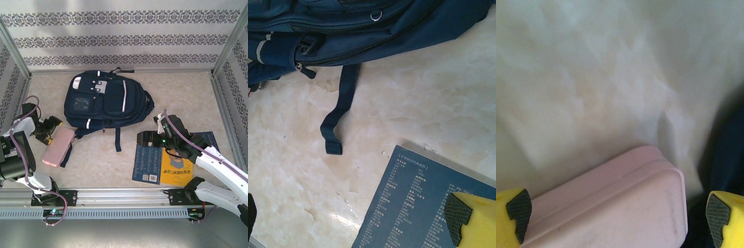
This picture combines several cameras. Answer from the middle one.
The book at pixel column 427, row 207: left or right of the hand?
right
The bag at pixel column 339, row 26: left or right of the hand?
left
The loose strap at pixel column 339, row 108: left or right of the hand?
left
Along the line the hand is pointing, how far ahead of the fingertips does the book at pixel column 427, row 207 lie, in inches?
3.3 inches
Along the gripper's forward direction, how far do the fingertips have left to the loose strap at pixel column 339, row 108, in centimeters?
20.6 centimeters
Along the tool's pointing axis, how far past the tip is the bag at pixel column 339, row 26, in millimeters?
208 millimeters
